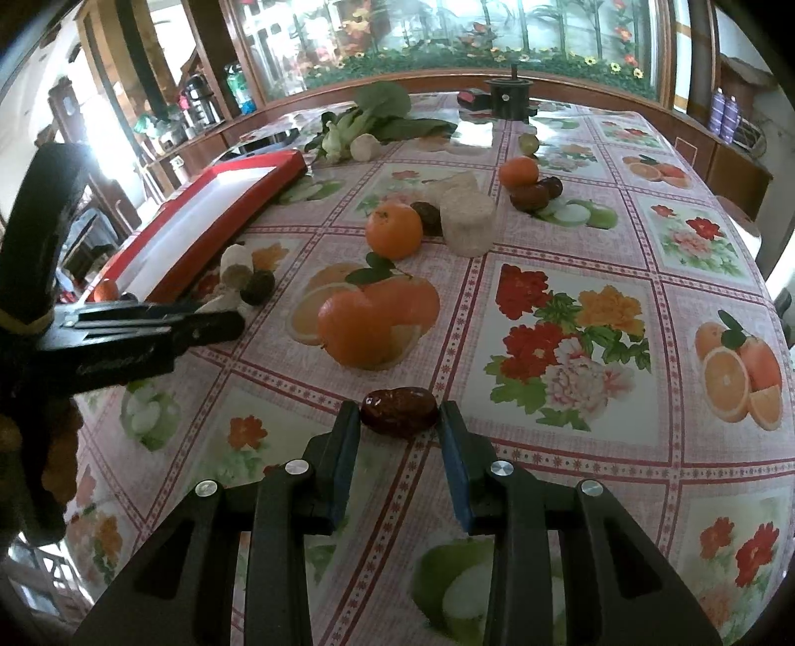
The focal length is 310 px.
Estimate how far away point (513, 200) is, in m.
0.202
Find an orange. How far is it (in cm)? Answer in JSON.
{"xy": [393, 229], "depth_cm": 17.1}
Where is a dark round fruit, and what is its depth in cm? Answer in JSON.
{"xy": [261, 285], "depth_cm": 18.9}
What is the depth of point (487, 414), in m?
0.126
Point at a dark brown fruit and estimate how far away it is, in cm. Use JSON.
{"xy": [407, 411], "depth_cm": 11.6}
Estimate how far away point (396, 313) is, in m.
0.167
